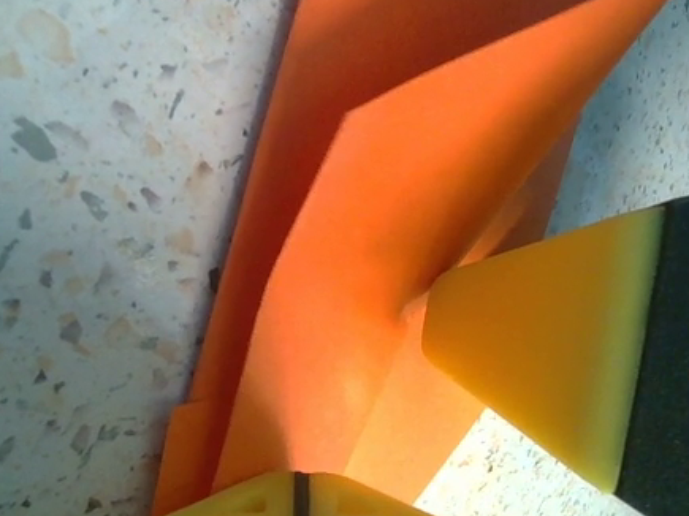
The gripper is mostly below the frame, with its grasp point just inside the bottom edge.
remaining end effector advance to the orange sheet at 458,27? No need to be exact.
Approx. 4 centimeters.
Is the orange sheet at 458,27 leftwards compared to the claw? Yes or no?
No
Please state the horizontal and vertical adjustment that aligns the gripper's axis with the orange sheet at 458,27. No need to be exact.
Right by 2 centimeters / up by 6 centimeters.
